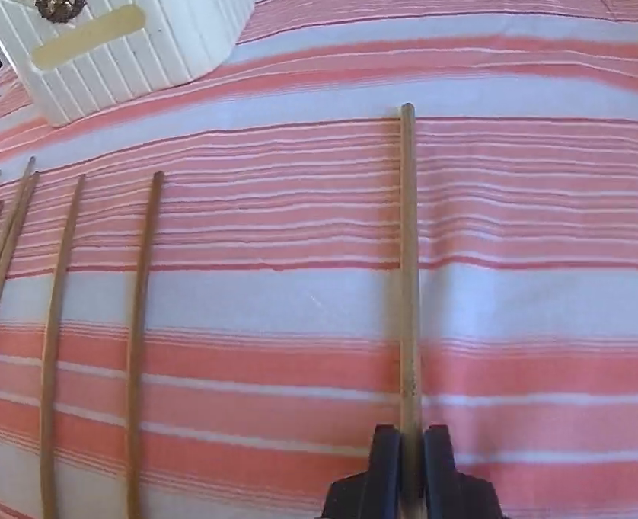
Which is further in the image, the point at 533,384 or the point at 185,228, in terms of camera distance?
the point at 185,228

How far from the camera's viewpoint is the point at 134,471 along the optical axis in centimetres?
13.3

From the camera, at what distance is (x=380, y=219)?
16.8 cm

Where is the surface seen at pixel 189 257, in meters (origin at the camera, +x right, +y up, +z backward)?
(-0.051, 0.001, -0.181)

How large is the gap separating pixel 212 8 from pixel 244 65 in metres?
0.04

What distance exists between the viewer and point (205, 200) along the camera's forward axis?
19.9cm

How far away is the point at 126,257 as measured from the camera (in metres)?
0.19

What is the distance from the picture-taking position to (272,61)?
0.26 meters

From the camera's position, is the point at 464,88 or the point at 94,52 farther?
the point at 94,52

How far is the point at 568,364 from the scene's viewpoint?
0.388 feet

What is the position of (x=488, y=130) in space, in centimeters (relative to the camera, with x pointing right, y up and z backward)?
(6.9, 5.6, -18.3)

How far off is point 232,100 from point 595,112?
0.600 feet

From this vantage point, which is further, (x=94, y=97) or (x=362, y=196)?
(x=94, y=97)

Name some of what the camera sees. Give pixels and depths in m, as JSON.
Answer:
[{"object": "holder", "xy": [129, 17], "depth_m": 0.236}]

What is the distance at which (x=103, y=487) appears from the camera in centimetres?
13.3

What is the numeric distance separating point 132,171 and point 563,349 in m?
0.22

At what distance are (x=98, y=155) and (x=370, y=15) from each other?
0.608ft

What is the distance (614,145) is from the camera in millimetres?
162
